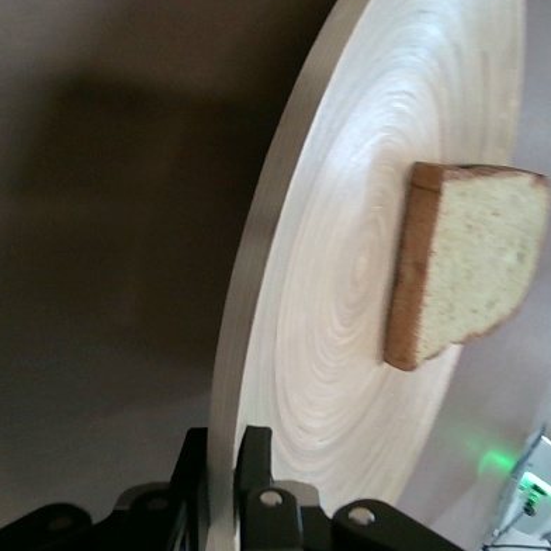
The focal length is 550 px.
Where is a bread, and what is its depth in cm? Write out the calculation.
Pixel: (470, 263)
Edge pixels: (454, 343), (483, 164)
Apparent size = √((483 - 454)² + (343 - 164)²) = 181 px
Actual size ≈ 10.2 cm
Depth = focal length · actual size / apparent size = 550 · 10.2 / 181 = 31.0 cm
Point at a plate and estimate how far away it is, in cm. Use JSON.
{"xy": [343, 332], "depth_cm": 25.4}
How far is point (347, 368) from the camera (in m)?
0.267
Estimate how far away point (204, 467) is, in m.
0.145
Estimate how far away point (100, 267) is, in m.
0.179
